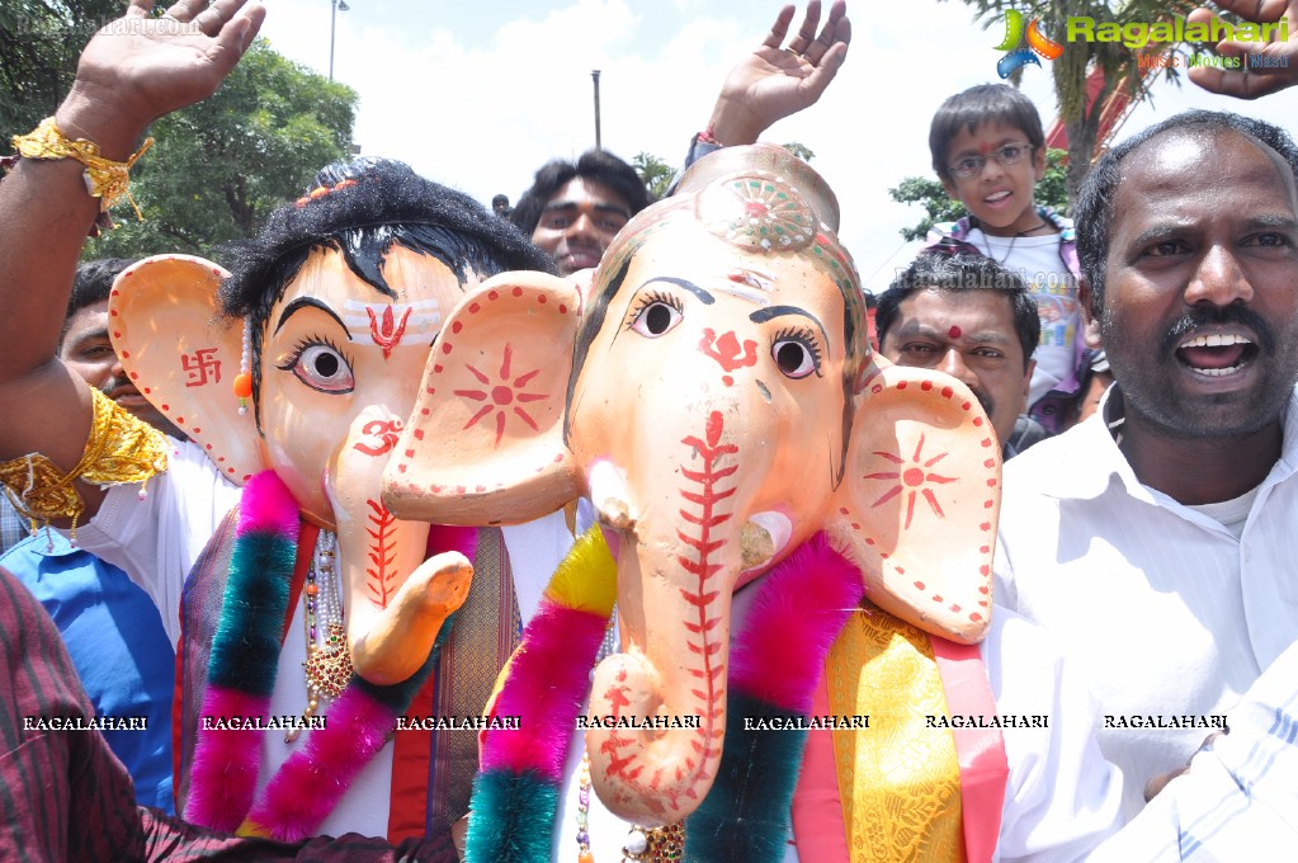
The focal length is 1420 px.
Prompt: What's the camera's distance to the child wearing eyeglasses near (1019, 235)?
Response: 173.5 cm from the camera.

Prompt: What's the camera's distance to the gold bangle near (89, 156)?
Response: 90.4 cm from the camera.

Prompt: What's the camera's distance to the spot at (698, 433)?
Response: 69.6 cm from the camera.

